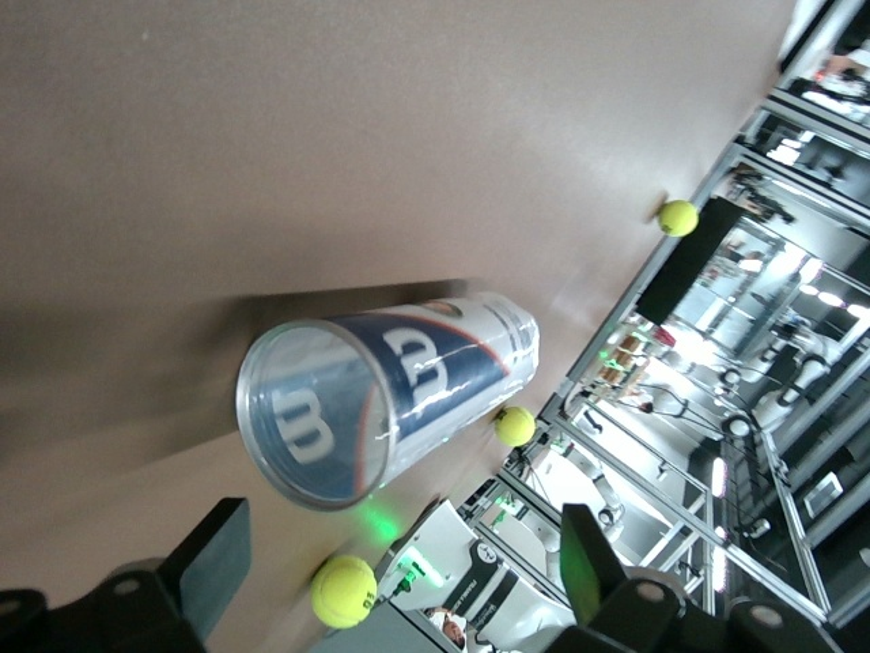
Query: how far away is the ball seen at (343, 585) from the can seen at (345, 397)
Roughly is fine.
Result: 0.37 metres
Query: Would the ball seen at (343, 585) make it through a 0.1 metres-wide passage?
Result: yes
Query: Where along the depth axis is the ball seen at (343, 585), counting from the camera? Roughly is fine.
Result: 0.52 metres
Query: In the real world, how wide is the can seen at (345, 397)? Roughly is fine.
Result: 0.07 metres
